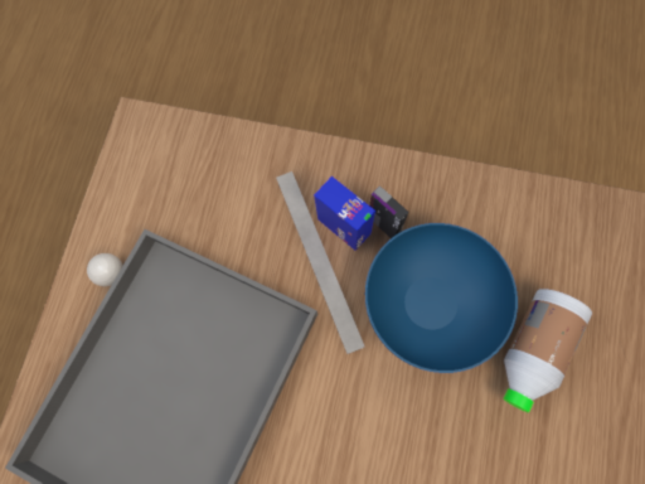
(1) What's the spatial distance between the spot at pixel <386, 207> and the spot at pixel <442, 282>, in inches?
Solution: about 5.4 in
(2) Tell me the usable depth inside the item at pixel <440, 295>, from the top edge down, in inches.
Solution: about 2.5 in
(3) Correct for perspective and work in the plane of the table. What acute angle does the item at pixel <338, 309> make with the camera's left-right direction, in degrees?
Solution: about 68 degrees
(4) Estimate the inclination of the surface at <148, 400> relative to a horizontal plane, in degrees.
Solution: about 0 degrees
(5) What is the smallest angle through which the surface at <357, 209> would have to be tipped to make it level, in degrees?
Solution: about 0 degrees
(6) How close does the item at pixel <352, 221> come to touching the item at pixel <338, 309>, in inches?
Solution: about 0.3 in
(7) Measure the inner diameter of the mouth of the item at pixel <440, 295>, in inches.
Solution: about 6.6 in
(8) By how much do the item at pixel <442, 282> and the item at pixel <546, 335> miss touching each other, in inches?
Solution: about 0.8 in
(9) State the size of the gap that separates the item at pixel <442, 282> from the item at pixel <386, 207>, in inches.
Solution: about 0.3 in
